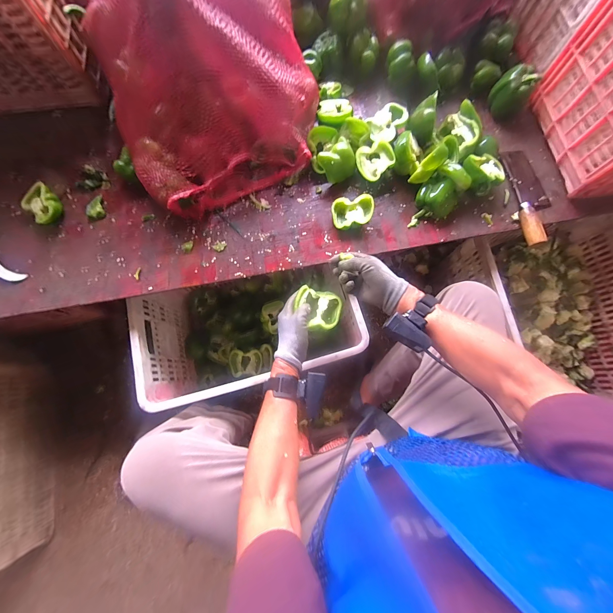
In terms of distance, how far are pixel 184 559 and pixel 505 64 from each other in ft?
5.12

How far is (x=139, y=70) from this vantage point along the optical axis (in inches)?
19.78

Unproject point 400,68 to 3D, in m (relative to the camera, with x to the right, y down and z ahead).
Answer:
(0.228, -0.574, 0.638)

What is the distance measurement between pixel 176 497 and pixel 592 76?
1030 mm

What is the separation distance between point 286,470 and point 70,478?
0.91 meters

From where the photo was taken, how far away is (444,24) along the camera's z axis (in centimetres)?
62.0

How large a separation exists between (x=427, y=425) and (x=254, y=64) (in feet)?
2.36

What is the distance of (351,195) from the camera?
0.61 meters

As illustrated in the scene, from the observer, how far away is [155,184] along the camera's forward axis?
53.1 cm

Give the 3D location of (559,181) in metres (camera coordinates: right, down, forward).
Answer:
(0.573, -0.284, 0.599)

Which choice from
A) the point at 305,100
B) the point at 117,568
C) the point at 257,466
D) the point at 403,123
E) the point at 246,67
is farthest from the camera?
the point at 117,568

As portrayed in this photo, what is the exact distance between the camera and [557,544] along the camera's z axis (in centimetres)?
17.4

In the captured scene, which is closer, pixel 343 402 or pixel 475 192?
pixel 475 192

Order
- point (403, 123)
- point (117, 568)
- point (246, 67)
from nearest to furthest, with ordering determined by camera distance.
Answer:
point (246, 67), point (403, 123), point (117, 568)

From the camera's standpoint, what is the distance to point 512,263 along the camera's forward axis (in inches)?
29.07

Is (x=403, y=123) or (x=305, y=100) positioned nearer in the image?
(x=305, y=100)

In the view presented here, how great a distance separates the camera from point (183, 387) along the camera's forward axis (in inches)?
28.61

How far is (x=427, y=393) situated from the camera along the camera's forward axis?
49.1 centimetres

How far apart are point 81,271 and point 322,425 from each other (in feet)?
2.36

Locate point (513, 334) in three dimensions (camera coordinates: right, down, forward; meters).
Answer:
(0.466, 0.062, 0.595)

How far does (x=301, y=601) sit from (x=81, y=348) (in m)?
1.01

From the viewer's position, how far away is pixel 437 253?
0.90 metres

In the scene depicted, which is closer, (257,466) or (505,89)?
(257,466)
